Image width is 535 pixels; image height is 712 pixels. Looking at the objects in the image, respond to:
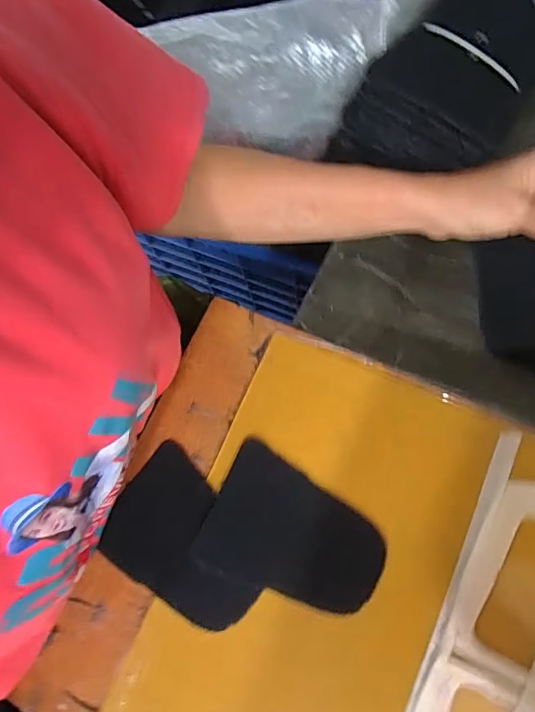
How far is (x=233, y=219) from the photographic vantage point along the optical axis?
385mm

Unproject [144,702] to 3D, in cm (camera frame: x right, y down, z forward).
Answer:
(-9.2, 26.0, 35.2)

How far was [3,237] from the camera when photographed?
0.191m

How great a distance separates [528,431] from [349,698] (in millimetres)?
242

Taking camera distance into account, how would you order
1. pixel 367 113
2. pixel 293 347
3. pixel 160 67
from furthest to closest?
1. pixel 293 347
2. pixel 367 113
3. pixel 160 67

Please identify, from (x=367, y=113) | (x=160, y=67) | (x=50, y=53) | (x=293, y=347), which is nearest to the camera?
(x=50, y=53)

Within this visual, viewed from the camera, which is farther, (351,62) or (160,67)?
(351,62)

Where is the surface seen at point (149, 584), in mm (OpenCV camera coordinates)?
(-93, 179, 368)

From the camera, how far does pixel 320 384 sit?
0.399m

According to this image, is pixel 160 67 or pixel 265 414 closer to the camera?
pixel 160 67

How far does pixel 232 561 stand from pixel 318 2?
42.5 centimetres

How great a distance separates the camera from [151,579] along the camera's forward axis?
368 mm

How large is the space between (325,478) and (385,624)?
113 millimetres

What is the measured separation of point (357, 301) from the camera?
45.3 centimetres

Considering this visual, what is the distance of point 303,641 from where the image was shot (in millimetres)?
355

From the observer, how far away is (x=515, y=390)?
1.386 ft

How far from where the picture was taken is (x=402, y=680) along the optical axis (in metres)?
0.339

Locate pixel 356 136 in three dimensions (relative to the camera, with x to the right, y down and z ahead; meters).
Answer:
(0.072, -0.178, 0.382)

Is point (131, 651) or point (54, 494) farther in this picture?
point (131, 651)

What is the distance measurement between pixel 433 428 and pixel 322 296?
0.162 meters

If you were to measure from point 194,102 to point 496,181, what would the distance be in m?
0.212

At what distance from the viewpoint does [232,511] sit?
378mm

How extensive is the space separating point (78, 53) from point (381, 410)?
313mm
